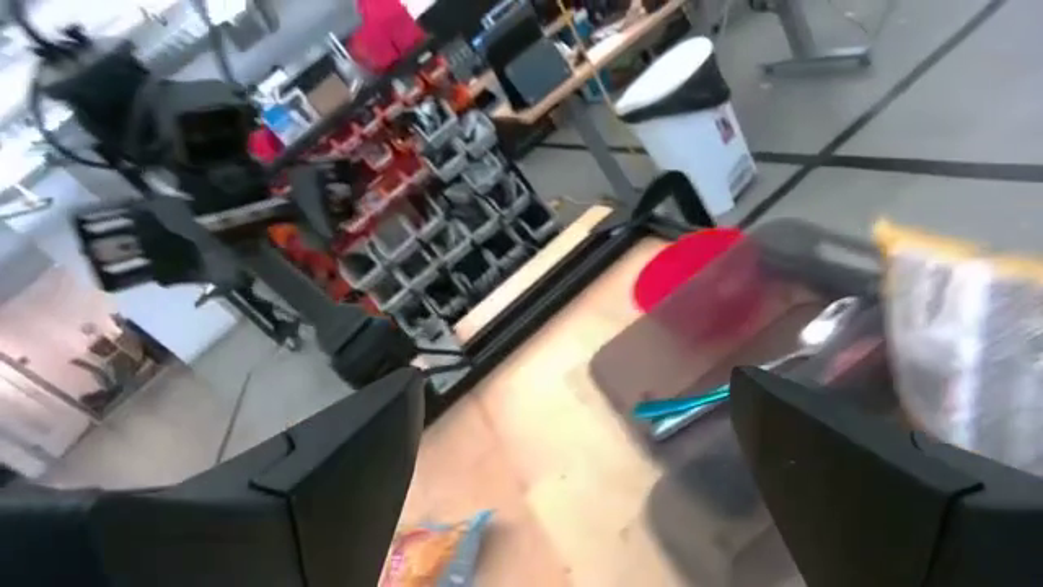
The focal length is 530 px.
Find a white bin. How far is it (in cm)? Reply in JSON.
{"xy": [675, 111], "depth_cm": 196.7}
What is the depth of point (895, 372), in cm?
27.9
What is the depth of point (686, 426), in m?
0.410
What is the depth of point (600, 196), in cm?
307.4
